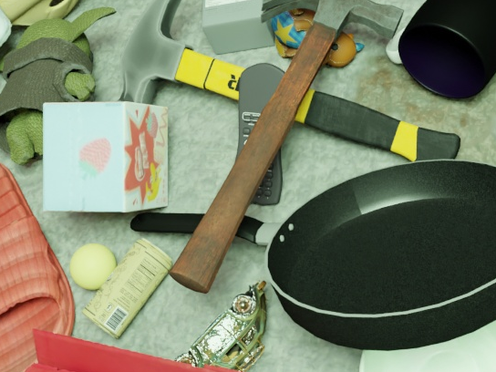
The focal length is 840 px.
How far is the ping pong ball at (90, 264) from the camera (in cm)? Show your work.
Edges: (106, 246), (77, 285)
True size parallel to the image plane ≈ 4.2 cm
Size in the image = √((106 − 77)² + (285 − 246)²) = 49 px
Depth = focal length × true size / size in the image = 840 × 4.2 / 49 = 72.0 cm
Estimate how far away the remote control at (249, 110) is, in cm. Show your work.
Edges: (261, 62), (258, 204)
True size parallel to the image plane ≈ 12.4 cm
Size in the image = √((261 − 258)² + (204 − 62)²) = 142 px
Depth = focal length × true size / size in the image = 840 × 12.4 / 142 = 73.4 cm
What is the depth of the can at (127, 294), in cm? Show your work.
Edges: (158, 247), (99, 327)
True size parallel to the image plane ≈ 8.4 cm
Size in the image = √((158 − 99)² + (327 − 247)²) = 99 px
Depth = focal length × true size / size in the image = 840 × 8.4 / 99 = 71.3 cm
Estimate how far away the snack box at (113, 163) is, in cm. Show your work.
Edges: (42, 156), (168, 156)
True size parallel to the image plane ≈ 11.0 cm
Size in the image = 168 − 42 = 126 px
Depth = focal length × true size / size in the image = 840 × 11.0 / 126 = 73.3 cm
